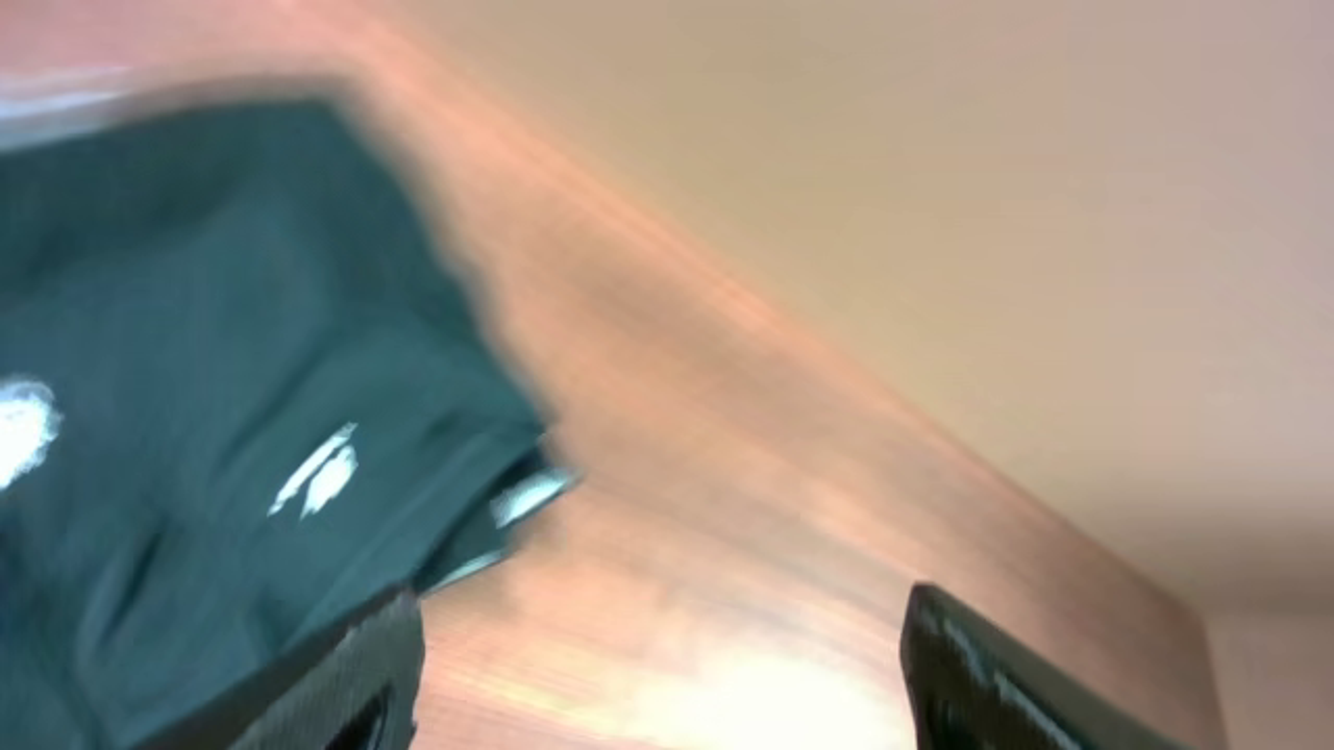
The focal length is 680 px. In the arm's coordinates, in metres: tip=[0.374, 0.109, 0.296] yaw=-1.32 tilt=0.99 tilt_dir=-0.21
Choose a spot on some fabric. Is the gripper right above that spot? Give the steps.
Fabric: at (272, 423)
Spot straight below the gripper: (312, 639)
Offset right in the image ~ -0.043 m
Offset up in the image ~ 0.077 m
Image right, in the arm's axes = (cos(yaw), sin(yaw)) = (cos(-1.32), sin(-1.32)) = (0.248, -0.969)
Image up, in the arm's axes = (-sin(yaw), cos(yaw)) = (0.969, 0.248)
Move = offset right * image right + offset up * image up = -0.043 * (0.248, -0.969) + 0.077 * (0.969, 0.248) = (0.064, 0.061) m
Goal = tip + move = (0.374, 0.109) + (0.064, 0.061) = (0.438, 0.170) m
Length of the move = sqrt(0.064**2 + 0.061**2) = 0.088 m
Lined up (within 0.02 m)? 0.088 >= 0.02, so no
